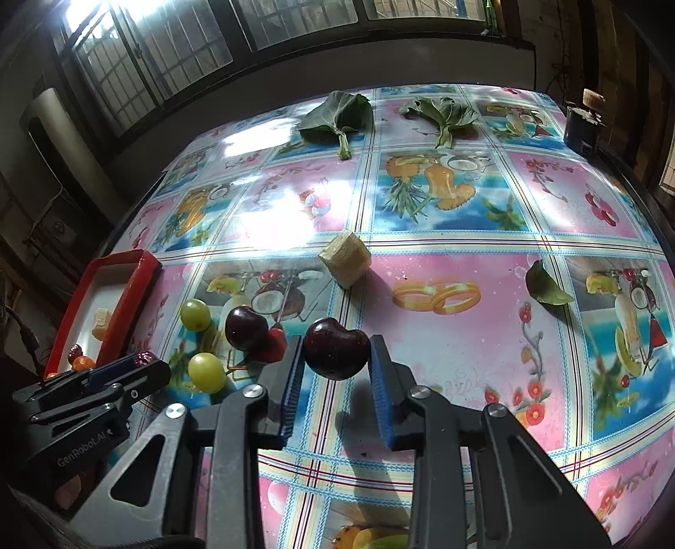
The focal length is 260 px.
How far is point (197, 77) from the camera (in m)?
1.049
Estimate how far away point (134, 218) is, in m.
0.378
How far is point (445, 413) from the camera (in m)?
0.065
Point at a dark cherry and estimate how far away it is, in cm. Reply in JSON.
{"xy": [336, 349], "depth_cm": 10.6}
